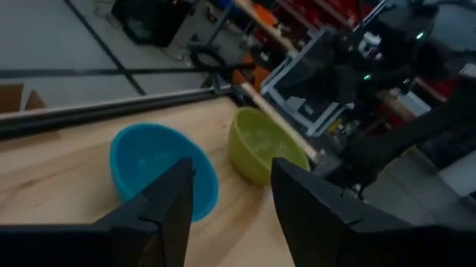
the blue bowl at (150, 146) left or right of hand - Left
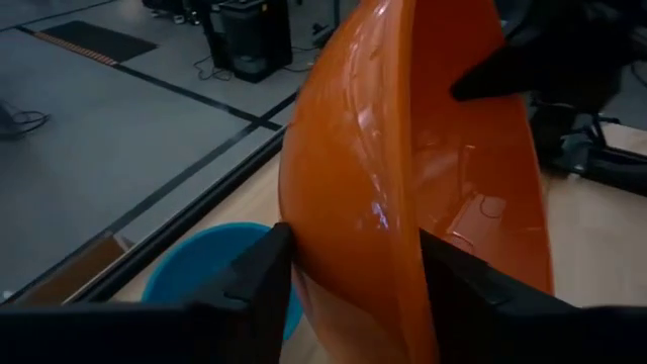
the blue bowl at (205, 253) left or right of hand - Left
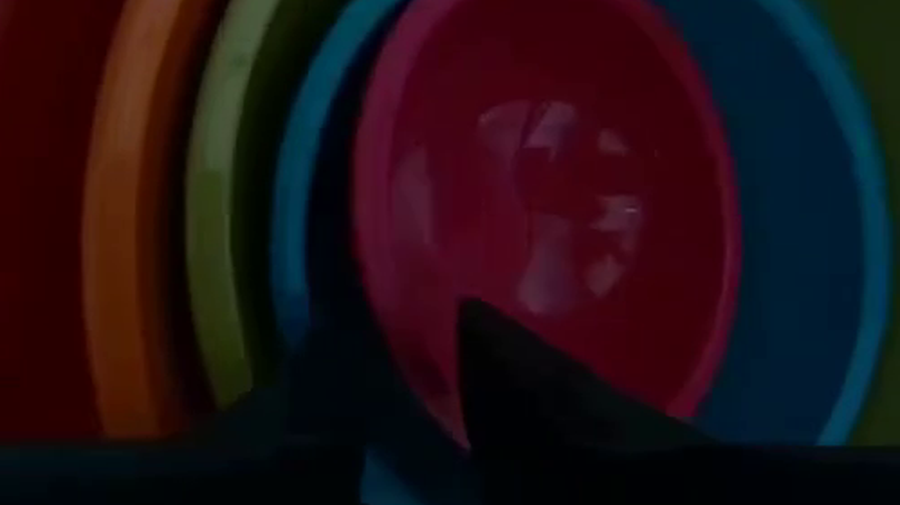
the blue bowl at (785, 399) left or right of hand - Right
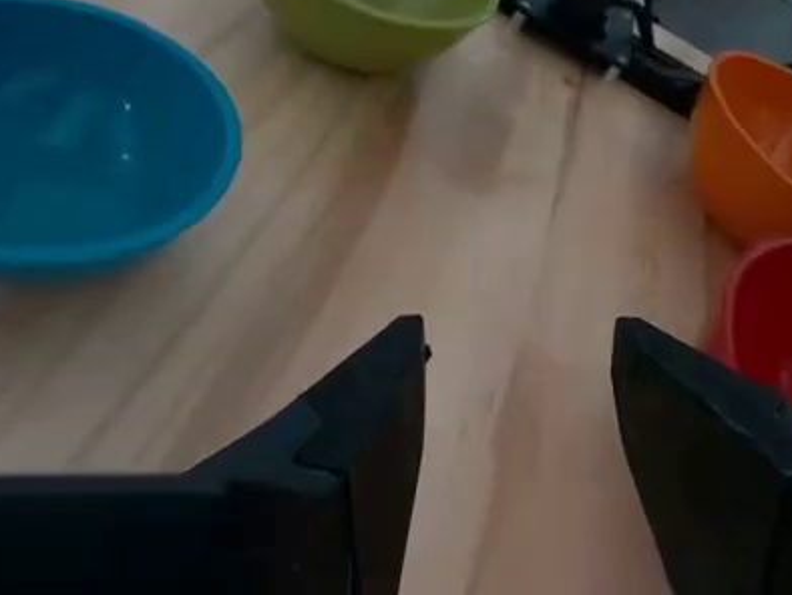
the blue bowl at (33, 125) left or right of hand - Left
